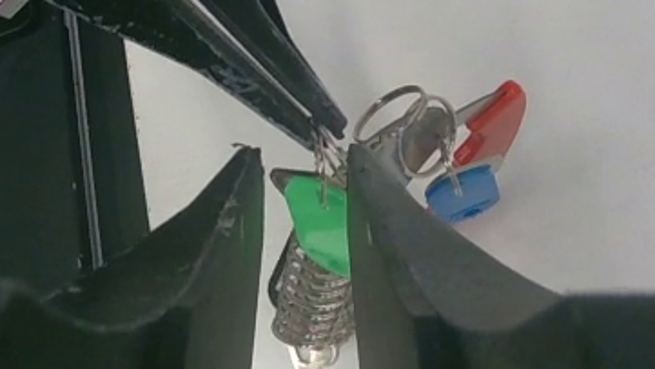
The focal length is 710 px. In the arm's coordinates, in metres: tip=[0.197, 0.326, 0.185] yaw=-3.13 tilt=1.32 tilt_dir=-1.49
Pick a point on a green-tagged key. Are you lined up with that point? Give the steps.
Green-tagged key: at (318, 215)
Spot straight below the gripper: (339, 201)
Offset right in the picture ≈ -0.007 m
Offset up in the picture ≈ -0.002 m
Picture right, in the arm's axes = (cos(yaw), sin(yaw)) = (cos(-3.13), sin(-3.13)) = (-1.000, -0.012)
Picture up, in the arm's axes = (-sin(yaw), cos(yaw)) = (0.012, -1.000)
Move = offset right · picture right + offset up · picture up = -0.007 · (-1.000, -0.012) + (-0.002) · (0.012, -1.000) = (0.007, 0.002) m
New position = tip + move = (0.197, 0.326) + (0.007, 0.002) = (0.204, 0.328) m
Length of the move = √(0.007² + 0.002²) = 0.007 m
Lined up (within 0.02 m)? 0.007 < 0.02, so yes
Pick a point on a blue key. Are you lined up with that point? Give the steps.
Blue key: at (479, 197)
Spot straight below the gripper: (339, 201)
Offset right in the picture ≈ 0.032 m
Offset up in the picture ≈ 0.012 m
Picture right, in the arm's axes = (cos(yaw), sin(yaw)) = (cos(-3.13), sin(-3.13)) = (-1.000, -0.012)
Picture up, in the arm's axes = (-sin(yaw), cos(yaw)) = (0.012, -1.000)
Move = offset right · picture right + offset up · picture up = 0.032 · (-1.000, -0.012) + 0.012 · (0.012, -1.000) = (-0.032, -0.012) m
New position = tip + move = (0.197, 0.326) + (-0.032, -0.012) = (0.165, 0.314) m
Length of the move = √((-0.032)² + (-0.012)²) = 0.034 m
Lined up (within 0.02 m)? 0.034 ≥ 0.02, so no
